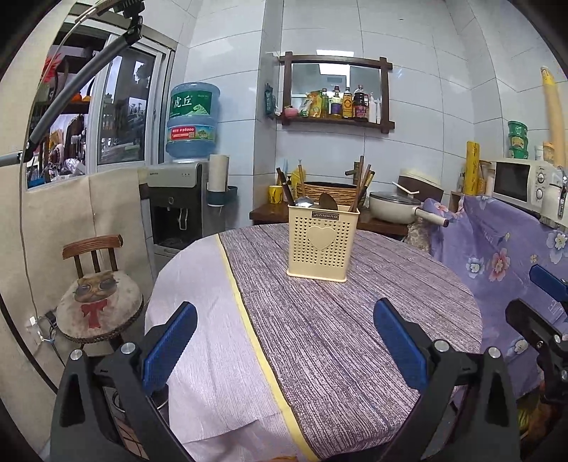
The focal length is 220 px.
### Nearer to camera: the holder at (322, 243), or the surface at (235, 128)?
The holder at (322, 243).

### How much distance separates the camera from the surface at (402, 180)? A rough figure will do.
Around 112 centimetres.

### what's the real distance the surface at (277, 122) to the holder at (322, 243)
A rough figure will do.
Around 120 centimetres.

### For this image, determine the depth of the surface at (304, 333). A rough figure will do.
Around 30 centimetres.

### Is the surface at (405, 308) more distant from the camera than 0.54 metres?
Nope.

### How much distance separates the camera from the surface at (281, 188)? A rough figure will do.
Around 131 centimetres.

